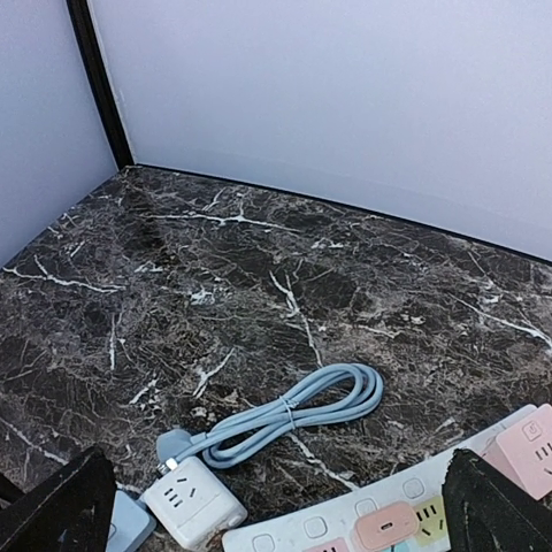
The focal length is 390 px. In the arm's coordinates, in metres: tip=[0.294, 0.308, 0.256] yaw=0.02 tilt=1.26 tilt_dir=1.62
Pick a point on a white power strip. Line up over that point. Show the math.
White power strip: pixel (342, 523)
Spot straight below the gripper: below the image
Offset right in the image ~ 0.027 m
Offset up in the image ~ 0.026 m
Image right, in the arm's axes = (cos(yaw), sin(yaw)) = (cos(0.02), sin(0.02)) = (1.000, 0.020)
Image up, in the arm's axes = (-sin(yaw), cos(yaw)) = (-0.020, 1.000)
Move = offset right * image right + offset up * image up = 0.027 * (1.000, 0.020) + 0.026 * (-0.020, 1.000) = (0.026, 0.027) m
New position = tip + move = (0.294, 0.308) + (0.026, 0.027) = (0.320, 0.335) m
Length of the move = sqrt(0.026**2 + 0.027**2) = 0.037 m
Lined up already (within 0.02 m)? 0.037 >= 0.02, so no
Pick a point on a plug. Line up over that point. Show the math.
Plug: pixel (191, 503)
Spot straight below the gripper: below the image
Offset right in the image ~ -0.084 m
Offset up in the image ~ 0.038 m
Image right, in the arm's axes = (cos(yaw), sin(yaw)) = (cos(0.02), sin(0.02)) = (1.000, 0.020)
Image up, in the arm's axes = (-sin(yaw), cos(yaw)) = (-0.020, 1.000)
Move = offset right * image right + offset up * image up = -0.084 * (1.000, 0.020) + 0.038 * (-0.020, 1.000) = (-0.085, 0.036) m
New position = tip + move = (0.294, 0.308) + (-0.085, 0.036) = (0.209, 0.344) m
Length of the move = sqrt((-0.085)**2 + 0.036**2) = 0.092 m
Lined up already (within 0.02 m)? 0.092 >= 0.02, so no
